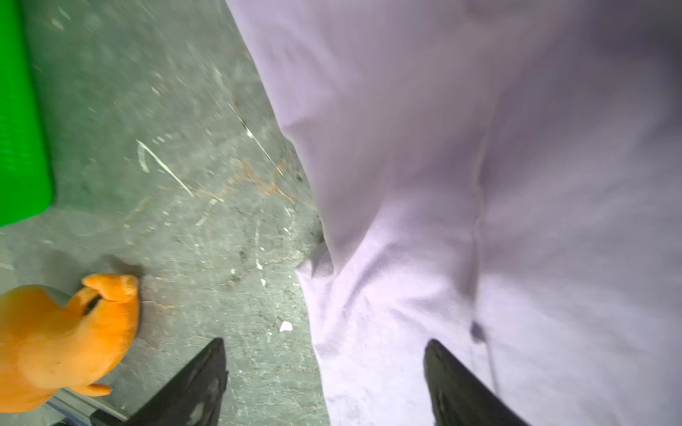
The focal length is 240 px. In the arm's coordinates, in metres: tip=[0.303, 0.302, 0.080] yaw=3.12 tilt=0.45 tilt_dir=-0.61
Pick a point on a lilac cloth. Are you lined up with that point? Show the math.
Lilac cloth: at (481, 125)
Spot straight below the gripper: (362, 272)
Offset right in the picture ≈ 0.057 m
Offset up in the picture ≈ 0.084 m
Picture right, in the arm's axes = (cos(yaw), sin(yaw)) = (cos(3.12), sin(3.12)) = (-1.000, 0.022)
Picture up, in the arm's axes = (-sin(yaw), cos(yaw)) = (-0.022, -1.000)
Move = offset right × picture right + offset up × picture up = 0.057 × (-1.000, 0.022) + 0.084 × (-0.022, -1.000) = (-0.059, -0.083) m
New position = tip + move = (0.303, 0.302) + (-0.059, -0.083) = (0.244, 0.219) m
Length of the move = √((-0.059)² + (-0.083)²) = 0.102 m
Lined up (within 0.02 m)? 0.102 ≥ 0.02, so no
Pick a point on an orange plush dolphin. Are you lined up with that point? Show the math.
Orange plush dolphin: at (62, 347)
Spot straight below the gripper: (362, 272)
Offset right in the picture ≈ -0.279 m
Offset up in the picture ≈ -0.098 m
Picture right, in the arm's axes = (cos(yaw), sin(yaw)) = (cos(3.12), sin(3.12)) = (-1.000, 0.022)
Picture up, in the arm's axes = (-sin(yaw), cos(yaw)) = (-0.022, -1.000)
Move = offset right × picture right + offset up × picture up = -0.279 × (-1.000, 0.022) + (-0.098) × (-0.022, -1.000) = (0.281, 0.092) m
New position = tip + move = (0.303, 0.302) + (0.281, 0.092) = (0.584, 0.394) m
Length of the move = √(0.281² + 0.092²) = 0.296 m
Lined up (within 0.02 m)? 0.296 ≥ 0.02, so no
